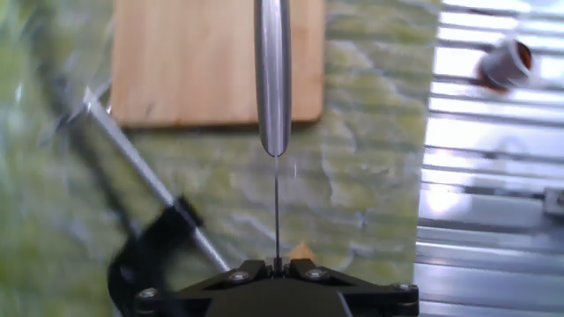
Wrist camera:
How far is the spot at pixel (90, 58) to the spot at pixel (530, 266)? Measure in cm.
About 53.0 cm, straight-line.

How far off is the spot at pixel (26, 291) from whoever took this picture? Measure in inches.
Depth: 17.8 in.

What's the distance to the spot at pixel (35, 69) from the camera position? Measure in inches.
18.2 in from the camera.

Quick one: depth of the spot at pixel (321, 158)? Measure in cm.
That's 43.3 cm.

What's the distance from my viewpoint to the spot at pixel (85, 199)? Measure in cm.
Estimated at 45.2 cm.

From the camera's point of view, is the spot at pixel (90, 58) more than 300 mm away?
yes

